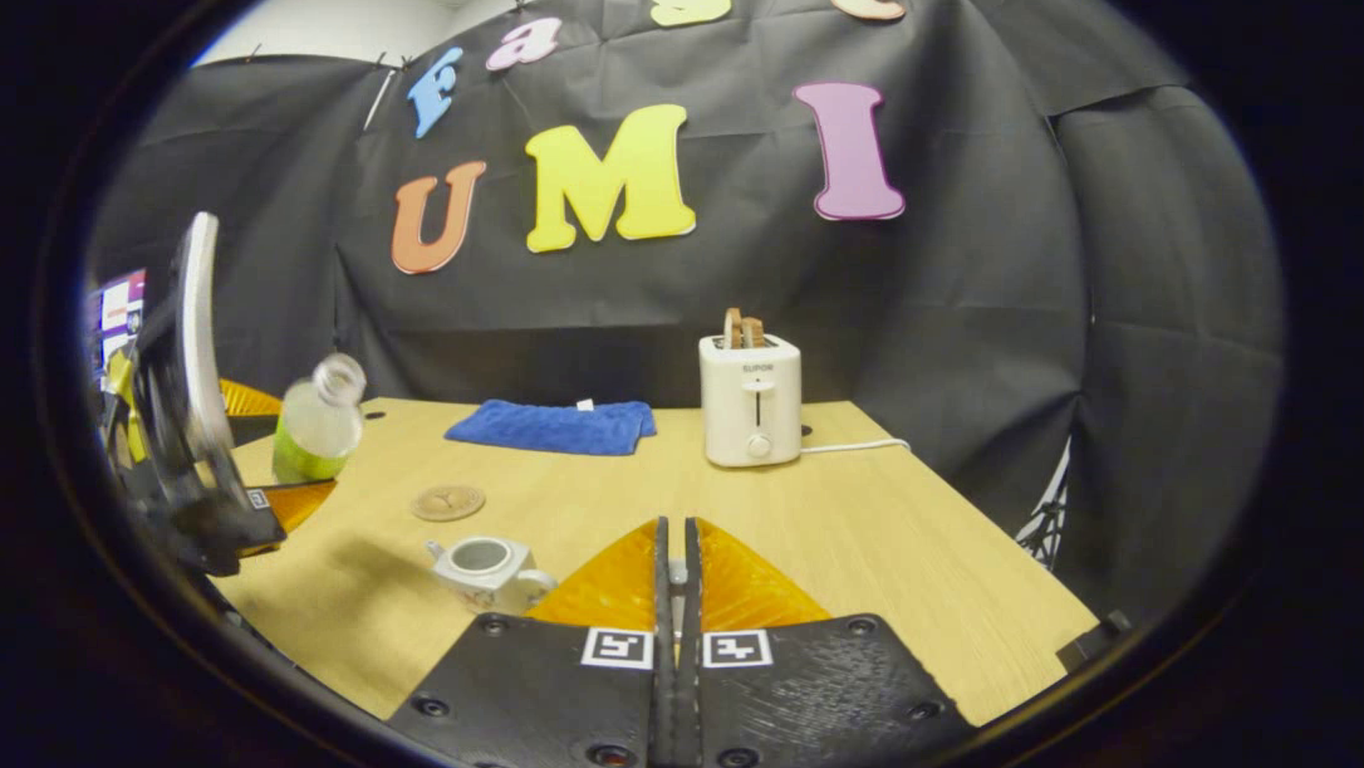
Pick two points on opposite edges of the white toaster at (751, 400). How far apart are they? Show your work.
Actual size ≈ 12.3 cm
Edge pixels: (702, 402), (800, 399)
Size in the image = sqrt((800 - 702)^2 + (402 - 399)^2) = 98 px
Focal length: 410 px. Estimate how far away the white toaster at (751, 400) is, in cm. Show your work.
Depth = focal length * actual size / size in the image = 410 * 12.3 / 98 = 51.5 cm
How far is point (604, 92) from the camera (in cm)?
68.6
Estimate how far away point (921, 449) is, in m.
0.677
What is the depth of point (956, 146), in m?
0.499
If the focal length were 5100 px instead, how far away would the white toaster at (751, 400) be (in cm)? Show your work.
Depth = focal length * actual size / size in the image = 5100 * 12.3 / 98 = 640.1 cm
